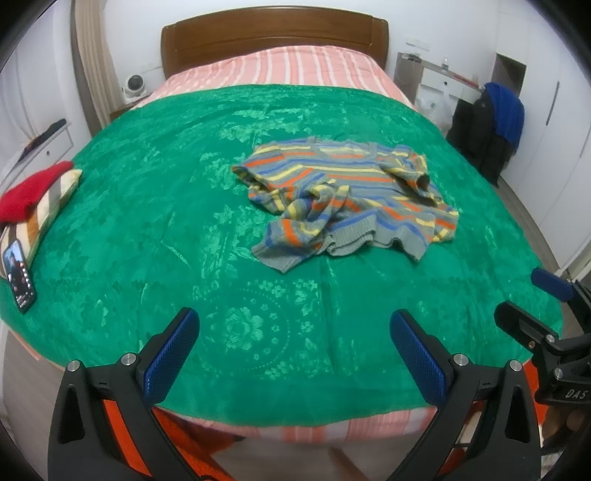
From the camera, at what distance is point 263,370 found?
0.21 m

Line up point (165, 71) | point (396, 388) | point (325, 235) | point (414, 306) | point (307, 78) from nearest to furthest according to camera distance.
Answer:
point (396, 388)
point (414, 306)
point (325, 235)
point (307, 78)
point (165, 71)

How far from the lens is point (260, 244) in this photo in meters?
0.29

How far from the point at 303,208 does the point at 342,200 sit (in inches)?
2.39

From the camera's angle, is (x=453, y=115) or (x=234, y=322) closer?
(x=234, y=322)

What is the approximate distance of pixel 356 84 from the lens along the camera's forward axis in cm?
105.8

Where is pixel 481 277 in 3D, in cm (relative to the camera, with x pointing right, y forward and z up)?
(30.7, 27.6, -5.2)

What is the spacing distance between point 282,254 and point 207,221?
0.13 m

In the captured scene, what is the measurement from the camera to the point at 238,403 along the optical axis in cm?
18.6

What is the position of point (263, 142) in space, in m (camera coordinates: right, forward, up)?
(-0.070, 0.489, 0.239)

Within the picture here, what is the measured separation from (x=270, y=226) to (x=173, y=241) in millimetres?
147

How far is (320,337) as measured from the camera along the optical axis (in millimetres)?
229

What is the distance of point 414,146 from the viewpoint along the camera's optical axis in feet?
1.74

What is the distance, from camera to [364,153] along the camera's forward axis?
1.557 feet

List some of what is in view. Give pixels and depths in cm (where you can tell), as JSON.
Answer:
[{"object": "red garment", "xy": [29, 192]}, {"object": "phone", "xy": [18, 272]}, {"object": "green bedspread", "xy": [147, 221], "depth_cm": 32.0}, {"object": "striped sweater", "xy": [351, 199], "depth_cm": 33.0}]

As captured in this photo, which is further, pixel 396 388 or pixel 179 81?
pixel 179 81

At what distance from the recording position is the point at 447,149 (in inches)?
21.84

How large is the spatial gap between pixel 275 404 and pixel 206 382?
0.07 meters
